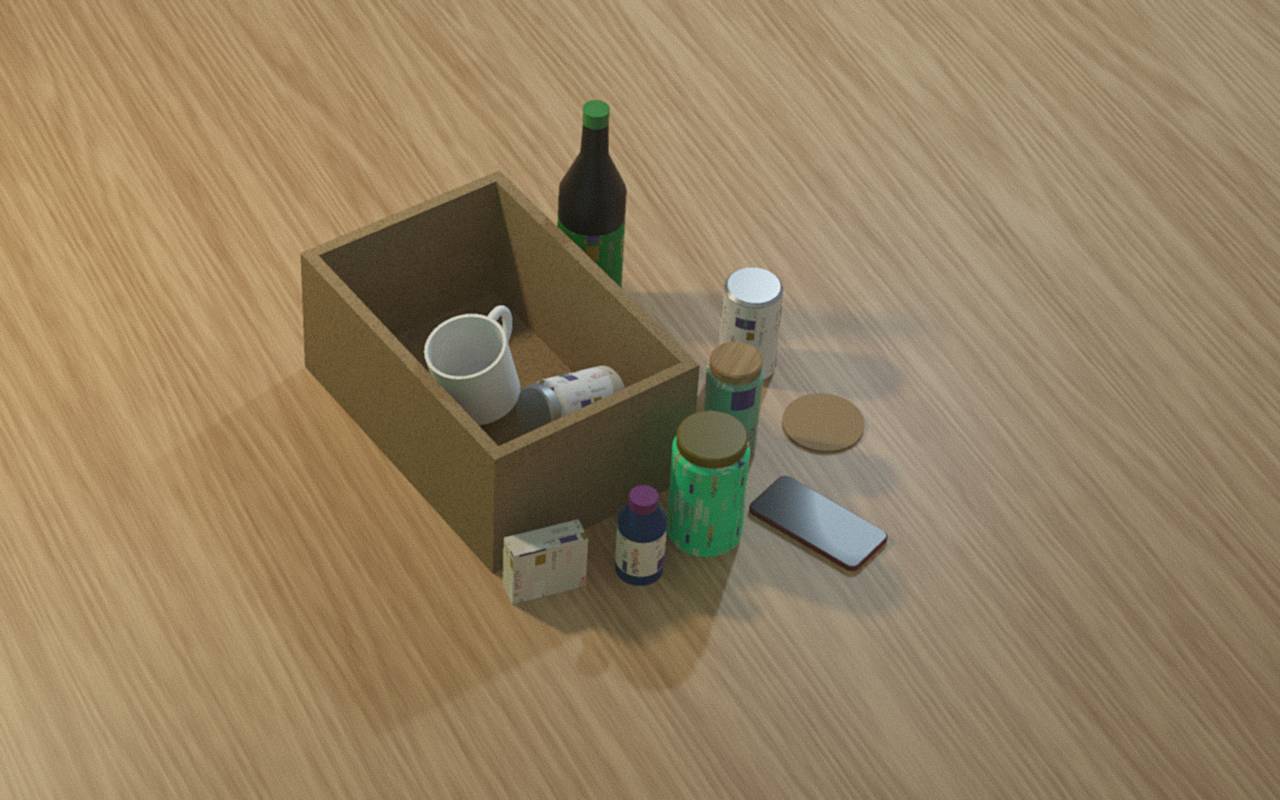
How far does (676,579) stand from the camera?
3377 millimetres

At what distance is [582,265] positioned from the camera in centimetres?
347.5

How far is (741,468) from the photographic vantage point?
3323 mm

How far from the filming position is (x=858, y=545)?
3413 mm

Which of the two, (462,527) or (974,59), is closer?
(462,527)

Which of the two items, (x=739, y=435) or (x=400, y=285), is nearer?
(x=739, y=435)

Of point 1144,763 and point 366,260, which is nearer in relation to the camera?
point 1144,763

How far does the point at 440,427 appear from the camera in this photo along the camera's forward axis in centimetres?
333.6

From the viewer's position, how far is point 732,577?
338.3 cm

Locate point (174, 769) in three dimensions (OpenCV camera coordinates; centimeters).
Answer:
(-46.1, 36.6, 316.2)

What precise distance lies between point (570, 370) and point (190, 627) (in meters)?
0.557

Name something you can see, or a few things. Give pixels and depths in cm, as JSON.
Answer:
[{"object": "mug", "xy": [475, 364], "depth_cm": 342.3}, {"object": "bottle", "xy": [641, 538], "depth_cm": 331.7}]

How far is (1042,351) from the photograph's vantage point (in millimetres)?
3659

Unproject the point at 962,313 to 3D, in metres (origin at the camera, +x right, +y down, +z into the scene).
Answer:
(0.374, -0.100, 3.700)

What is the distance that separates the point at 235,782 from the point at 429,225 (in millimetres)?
714

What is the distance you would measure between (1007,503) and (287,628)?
79.5 cm

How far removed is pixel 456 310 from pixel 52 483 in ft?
1.689

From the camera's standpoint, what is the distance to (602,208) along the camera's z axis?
138.43 inches
